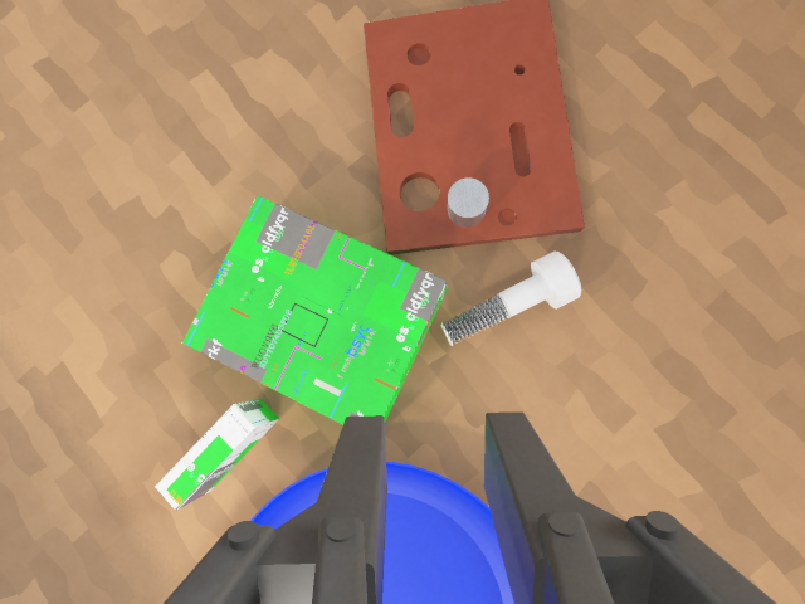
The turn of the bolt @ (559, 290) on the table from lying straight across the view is 26 deg.
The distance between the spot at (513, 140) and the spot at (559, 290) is 5.1 inches.
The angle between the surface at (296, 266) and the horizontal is 0 deg.
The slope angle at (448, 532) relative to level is 0 deg.
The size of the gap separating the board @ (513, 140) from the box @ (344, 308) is 0.2 inches.
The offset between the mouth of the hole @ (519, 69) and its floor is 0.3 inches.
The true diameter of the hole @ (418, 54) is 0.8 inches.
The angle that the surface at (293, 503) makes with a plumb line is 52 deg.
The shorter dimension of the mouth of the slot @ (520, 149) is 0.5 inches.
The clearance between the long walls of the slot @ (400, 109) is 0.7 inches.
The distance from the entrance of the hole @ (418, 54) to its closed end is 0.2 inches.
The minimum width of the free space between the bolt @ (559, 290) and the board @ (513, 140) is 0.7 inches.
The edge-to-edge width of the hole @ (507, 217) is 0.5 inches.
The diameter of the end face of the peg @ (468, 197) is 1.2 inches.
